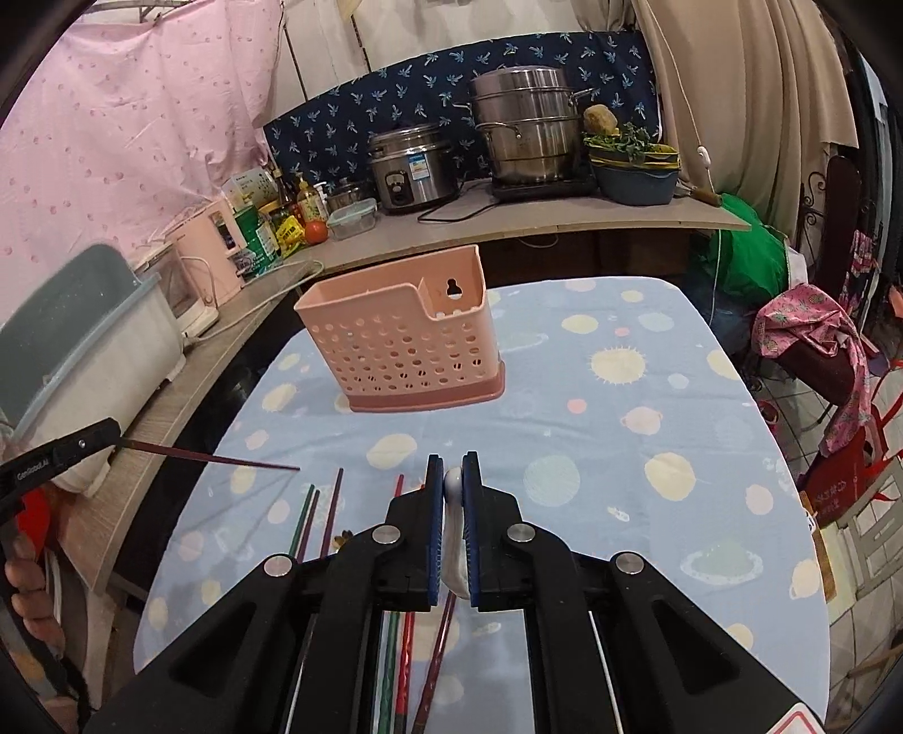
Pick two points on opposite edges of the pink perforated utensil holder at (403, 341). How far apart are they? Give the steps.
Physical size ≈ 16.2 cm
Opposite edges: (384, 263), (417, 410)
Apparent size = √((417 − 384)² + (410 − 263)²) = 151 px
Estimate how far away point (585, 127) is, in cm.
75.4
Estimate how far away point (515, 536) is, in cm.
6.8
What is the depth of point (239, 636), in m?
0.041
